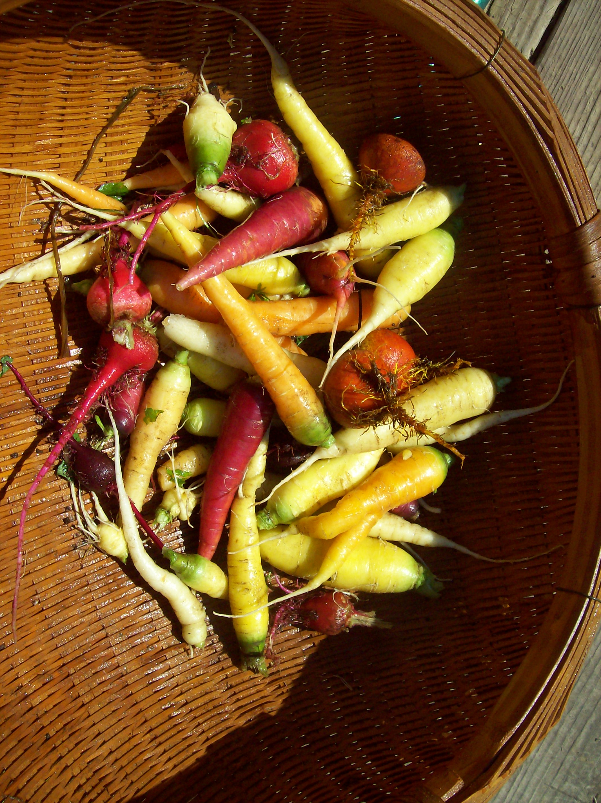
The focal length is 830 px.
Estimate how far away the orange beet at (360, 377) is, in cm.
56.0
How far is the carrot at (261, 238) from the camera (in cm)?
59.1
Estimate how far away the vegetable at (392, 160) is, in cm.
56.8
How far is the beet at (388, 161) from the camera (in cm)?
56.8
